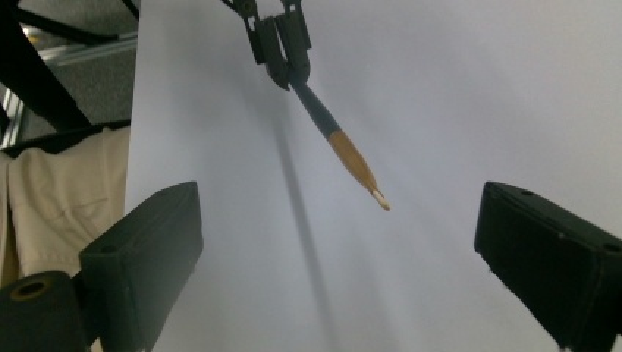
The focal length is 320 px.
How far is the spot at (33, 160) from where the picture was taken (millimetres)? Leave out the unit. 313
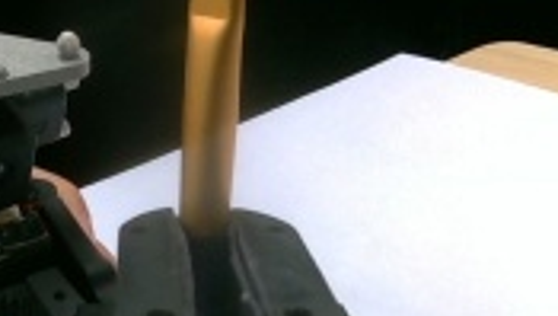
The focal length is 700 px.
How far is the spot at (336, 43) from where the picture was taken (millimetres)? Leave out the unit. 1526
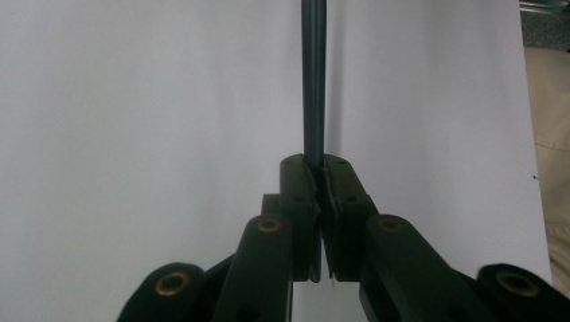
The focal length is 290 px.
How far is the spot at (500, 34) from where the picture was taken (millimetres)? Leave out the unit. 201
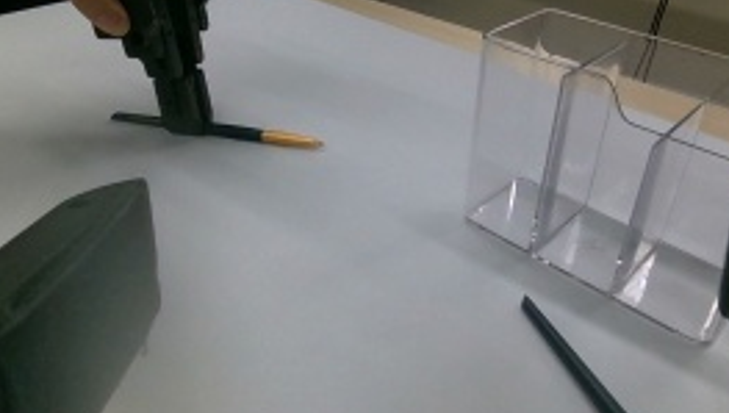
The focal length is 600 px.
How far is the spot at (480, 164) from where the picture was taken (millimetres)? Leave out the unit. 291
